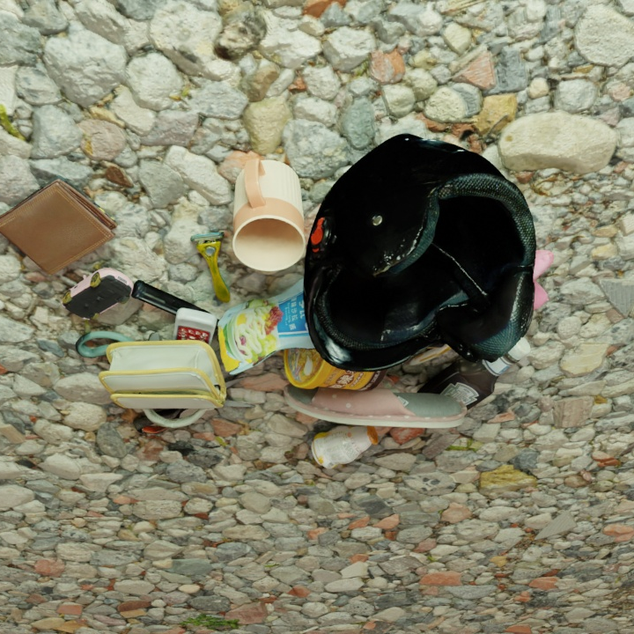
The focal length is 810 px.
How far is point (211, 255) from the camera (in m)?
1.052
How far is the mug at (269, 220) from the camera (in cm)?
92.6
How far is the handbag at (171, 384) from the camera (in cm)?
117.1
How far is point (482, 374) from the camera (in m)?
1.216
